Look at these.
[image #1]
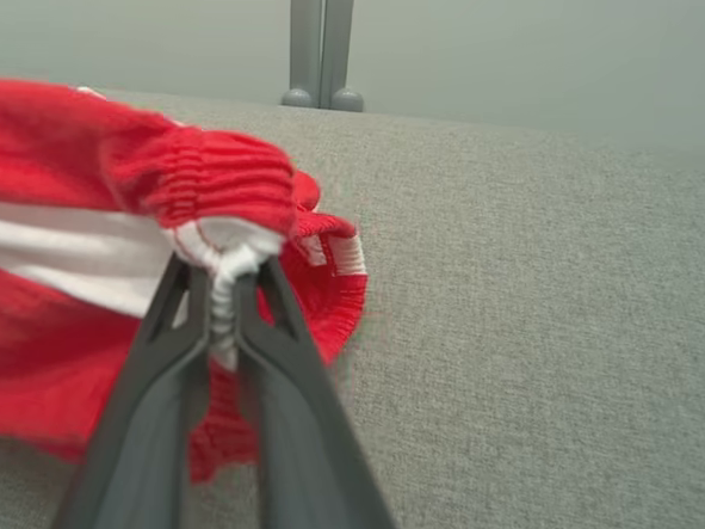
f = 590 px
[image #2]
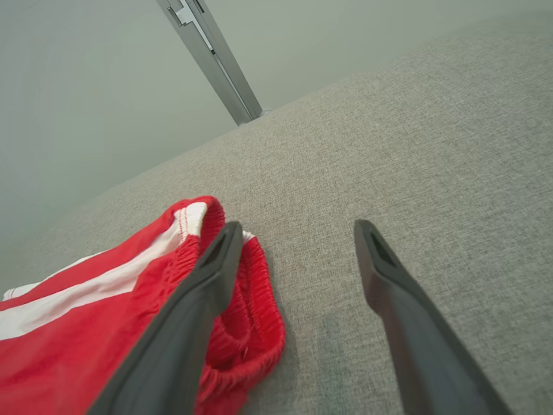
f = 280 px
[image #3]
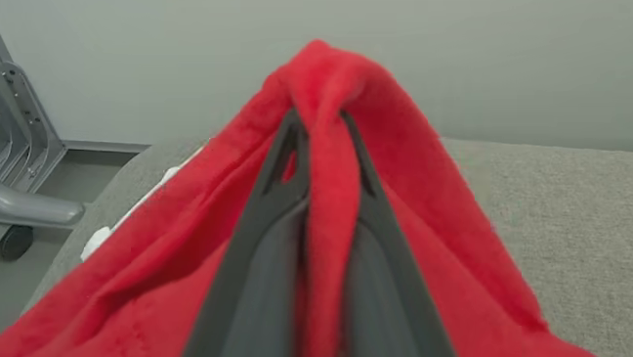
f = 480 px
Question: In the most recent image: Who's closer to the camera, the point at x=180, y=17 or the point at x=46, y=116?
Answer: point at x=180, y=17

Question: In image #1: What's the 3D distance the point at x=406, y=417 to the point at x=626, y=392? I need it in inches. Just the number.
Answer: 3.4

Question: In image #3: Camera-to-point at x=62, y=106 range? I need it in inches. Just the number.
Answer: 25.7

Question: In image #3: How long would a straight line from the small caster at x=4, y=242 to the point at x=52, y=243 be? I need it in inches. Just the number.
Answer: 2.6

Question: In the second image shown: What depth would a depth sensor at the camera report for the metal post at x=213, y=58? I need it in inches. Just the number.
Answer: 21.2

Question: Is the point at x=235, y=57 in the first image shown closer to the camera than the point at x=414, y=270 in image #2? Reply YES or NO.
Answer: NO.

